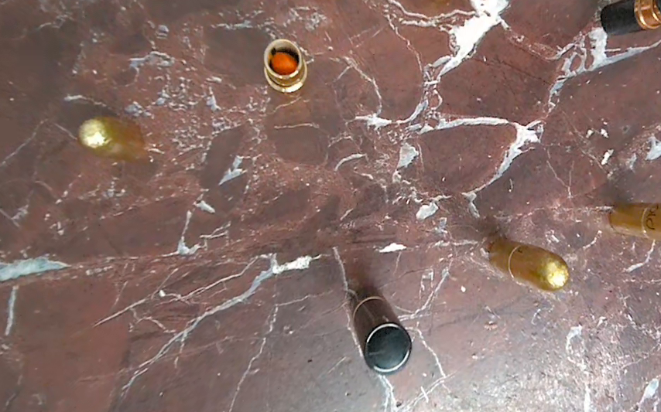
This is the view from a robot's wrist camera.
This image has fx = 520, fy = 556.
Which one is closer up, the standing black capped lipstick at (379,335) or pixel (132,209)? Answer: the standing black capped lipstick at (379,335)
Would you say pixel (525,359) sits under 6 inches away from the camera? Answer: no
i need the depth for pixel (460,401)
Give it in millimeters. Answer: roughly 299 millimeters
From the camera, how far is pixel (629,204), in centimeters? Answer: roughly 28.3 centimeters
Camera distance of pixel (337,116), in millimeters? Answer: roughly 290 millimeters
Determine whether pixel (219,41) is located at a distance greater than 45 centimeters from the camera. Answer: no
